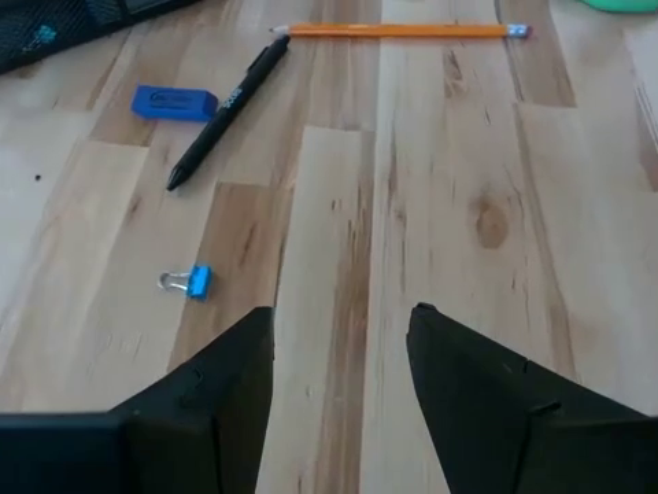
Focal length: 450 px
Input: Say whether the spot at [154, 209] is located less than 4 inches from the camera that shot this. Write 1 for yes and 0 for no.
Output: 0
Input: Say whether the spot at [322, 63] is located less than 20 inches from the camera that shot this. Write 1 for yes and 0 for no.
Output: 1
Input: Say whether the spot at [213, 286] is located less than 4.1 inches from the camera that shot this. Write 1 for yes and 0 for no.
Output: 0
Input: Say whether the spot at [470, 400] is located less than 1.6 inches from the camera that shot this. Write 1 for yes and 0 for no.
Output: 0
Input: Say whether the spot at [555, 393] is located less than 1.3 inches from the camera that shot this. Write 1 for yes and 0 for no.
Output: 0
Input: Say whether the spot at [288, 279] is located less than 20 inches from the camera that shot this. Write 1 for yes and 0 for no.
Output: 1
Input: How far is the spot at [355, 56] from where the picture was taken, in inches?
Output: About 11.9 inches
